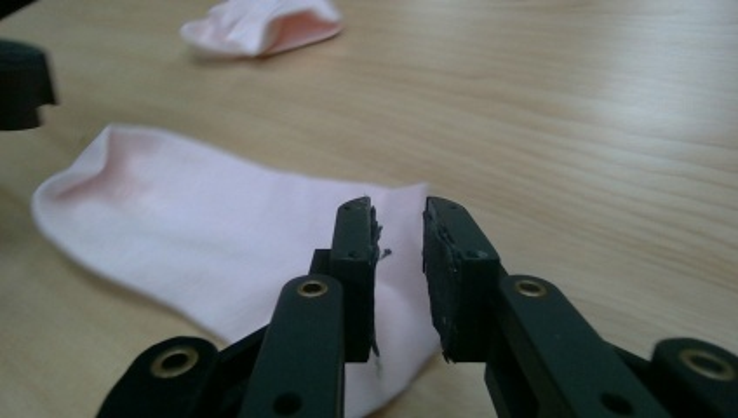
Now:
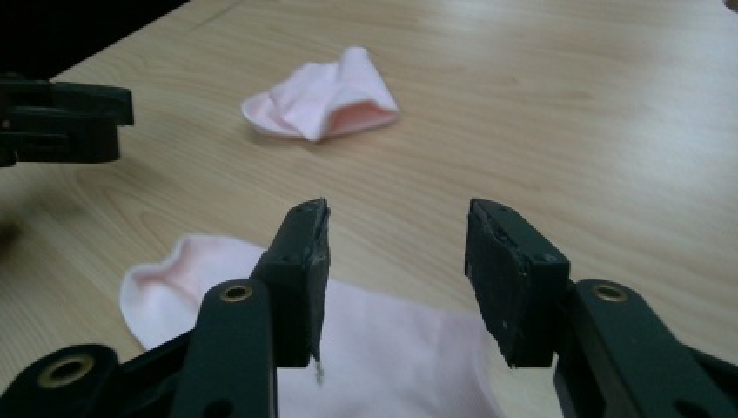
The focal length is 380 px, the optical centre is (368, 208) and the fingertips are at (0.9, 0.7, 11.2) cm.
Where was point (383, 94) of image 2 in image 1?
[327, 5]
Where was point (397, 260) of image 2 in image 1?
[338, 150]
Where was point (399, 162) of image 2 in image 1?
[342, 69]
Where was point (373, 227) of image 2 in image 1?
[315, 126]
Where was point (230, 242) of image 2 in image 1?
[167, 139]
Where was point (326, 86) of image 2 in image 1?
[269, 3]
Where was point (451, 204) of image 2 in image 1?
[394, 99]
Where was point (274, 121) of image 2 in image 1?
[216, 43]
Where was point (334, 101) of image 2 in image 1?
[274, 14]
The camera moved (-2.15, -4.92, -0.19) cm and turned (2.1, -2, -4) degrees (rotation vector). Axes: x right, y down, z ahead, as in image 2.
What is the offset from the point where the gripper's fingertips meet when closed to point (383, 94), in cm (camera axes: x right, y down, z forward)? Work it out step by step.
Same point in image 1: (327, 5)
Lens distortion: small
With the camera's turn undone = (327, 5) rotated by (-2.1, 2, 4) degrees = (354, 21)
Shift in y = 21 − 94 = -73 px
Pixels from centre = 21 − 208 = -187 px
Depth = (focal length × move down − pixels from centre × move ahead) / shift = (380 × (-4.92) − (-187) × (-0.19)) / (-73) = (-1869.6 − 35.53) / (-73) = -1905.13 / (-73) = 26.1 cm
Right of the camera = (x − centre x) × depth / focal length = (383 − 368) × 26.1 / 380 = 1.0 cm
Down from the camera = (y − centre y) × depth / focal length = (94 − 208) × 26.1 / 380 = -7.8 cm
From the fingertips = (right, down, depth) − fingertips = (1.0, -7.8, 26.1) − (0.9, 0.7, 11.2) = (0.1, -8.5, 14.9) cm
Between the fingers? no
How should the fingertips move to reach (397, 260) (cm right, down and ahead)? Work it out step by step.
Same point in image 1: (338, 150)
Lens distortion: small
With the camera's turn undone = (338, 150) rotated by (-2.1, 2, 4) degrees = (355, 163)
Shift in y = 163 − 260 = -97 px
Pixels from centre = 163 − 208 = -45 px
Depth = (focal length × move down − pixels from centre × move ahead) / shift = (380 × (-4.92) − (-45) × (-0.19)) / (-97) = (-1869.6 − 8.55) / (-97) = -1878.15 / (-97) = 19.4 cm
Right of the camera = (x − centre x) × depth / focal length = (397 − 368) × 19.4 / 380 = 1.5 cm
Down from the camera = (y − centre y) × depth / focal length = (260 − 208) × 19.4 / 380 = 2.7 cm
From the fingertips = (right, down, depth) − fingertips = (1.5, 2.7, 19.4) − (0.9, 0.7, 11.2) = (0.6, 2.0, 8.2) cm
Between the fingers? no
